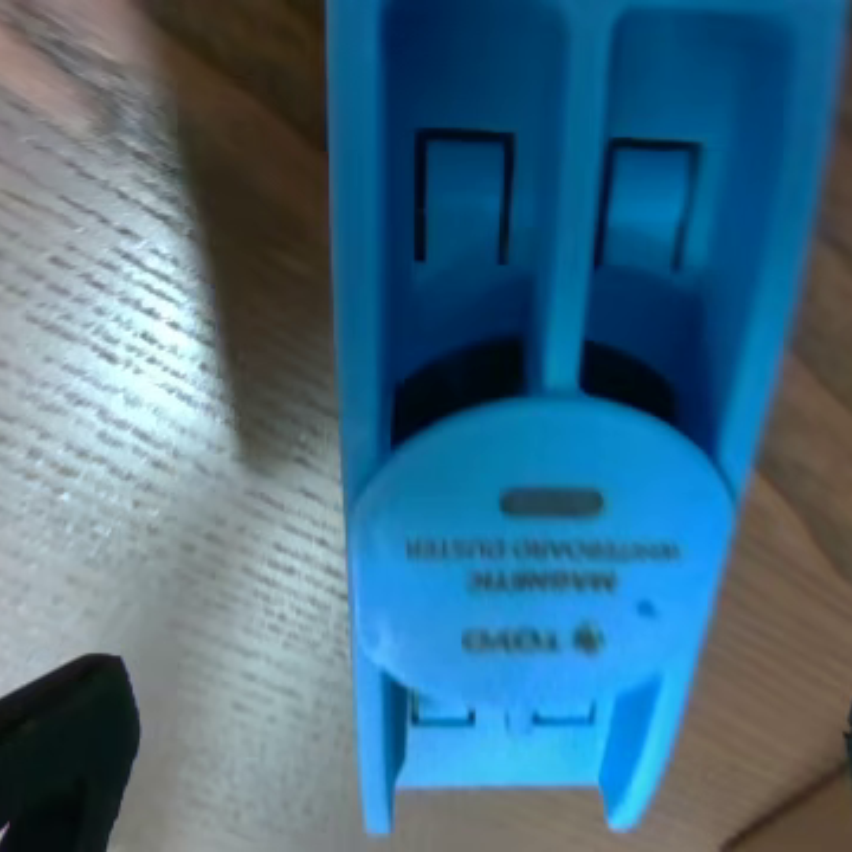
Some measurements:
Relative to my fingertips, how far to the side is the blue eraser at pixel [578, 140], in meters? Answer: right 0.011 m
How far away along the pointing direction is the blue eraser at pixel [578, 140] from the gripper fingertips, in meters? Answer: 0.014 m
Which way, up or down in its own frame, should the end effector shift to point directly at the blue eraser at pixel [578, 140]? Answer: up
